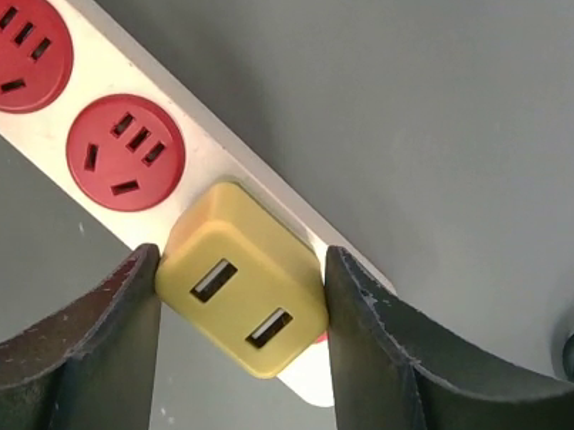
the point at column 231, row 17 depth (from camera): 18.8 cm
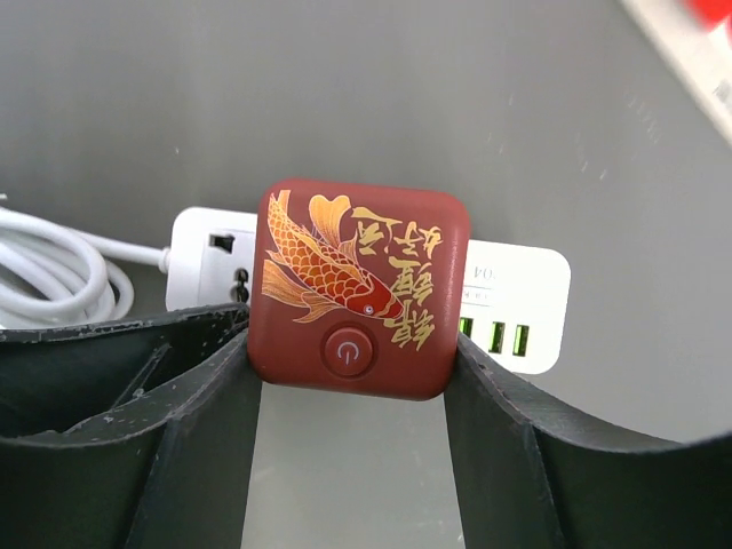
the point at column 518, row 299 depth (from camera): 17.9 cm
